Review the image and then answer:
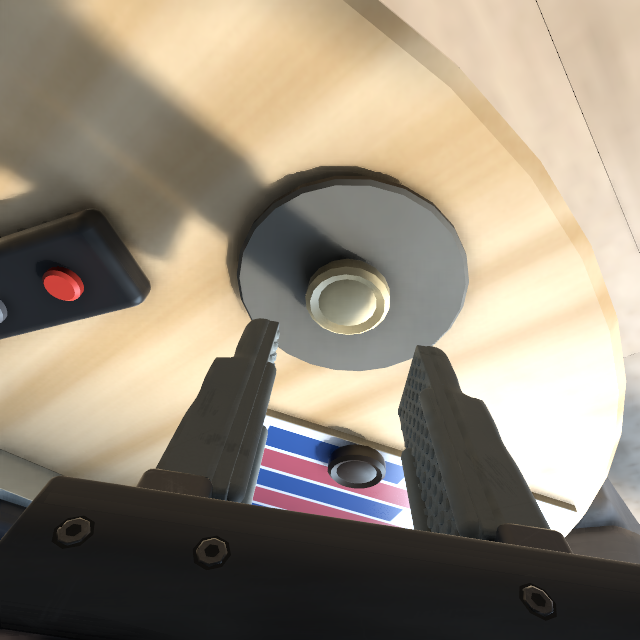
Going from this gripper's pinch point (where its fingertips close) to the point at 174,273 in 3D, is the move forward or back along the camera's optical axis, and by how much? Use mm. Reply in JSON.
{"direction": "forward", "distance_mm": 25}

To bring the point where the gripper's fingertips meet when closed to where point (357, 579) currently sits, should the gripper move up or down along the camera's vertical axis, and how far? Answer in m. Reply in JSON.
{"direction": "down", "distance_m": 0.017}

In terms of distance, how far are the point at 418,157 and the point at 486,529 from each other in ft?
0.359

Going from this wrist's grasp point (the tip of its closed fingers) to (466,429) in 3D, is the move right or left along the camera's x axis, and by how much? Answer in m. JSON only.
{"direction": "right", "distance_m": 0.028}

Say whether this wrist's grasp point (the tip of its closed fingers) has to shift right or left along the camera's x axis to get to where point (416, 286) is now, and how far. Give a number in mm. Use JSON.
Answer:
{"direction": "right", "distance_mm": 29}

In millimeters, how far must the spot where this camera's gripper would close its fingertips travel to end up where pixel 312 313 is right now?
25

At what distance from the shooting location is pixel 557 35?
17.69 inches

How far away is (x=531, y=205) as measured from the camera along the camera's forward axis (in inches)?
5.77

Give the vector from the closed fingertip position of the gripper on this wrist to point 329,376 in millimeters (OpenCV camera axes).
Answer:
(-3, 10, 56)

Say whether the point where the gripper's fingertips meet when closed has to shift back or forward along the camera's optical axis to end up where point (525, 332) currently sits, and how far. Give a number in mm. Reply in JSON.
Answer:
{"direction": "forward", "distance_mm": 29}

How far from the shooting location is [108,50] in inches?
5.06

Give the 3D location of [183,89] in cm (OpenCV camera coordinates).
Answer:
(-4.2, -7.1, 13.3)

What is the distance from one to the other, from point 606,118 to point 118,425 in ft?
1.915

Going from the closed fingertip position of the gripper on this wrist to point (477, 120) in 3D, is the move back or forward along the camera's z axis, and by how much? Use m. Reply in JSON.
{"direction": "back", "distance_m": 0.021}

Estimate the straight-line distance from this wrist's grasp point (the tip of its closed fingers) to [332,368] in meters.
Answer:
0.044

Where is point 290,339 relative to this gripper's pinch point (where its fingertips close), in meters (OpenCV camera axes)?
(-0.020, -0.008, 0.035)

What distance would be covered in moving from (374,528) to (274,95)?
12.3 centimetres

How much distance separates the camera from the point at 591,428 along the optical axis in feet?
0.706

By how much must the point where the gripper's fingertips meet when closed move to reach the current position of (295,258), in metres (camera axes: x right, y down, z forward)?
(-0.017, -0.040, 0.009)

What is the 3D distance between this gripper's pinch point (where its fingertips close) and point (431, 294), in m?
0.046
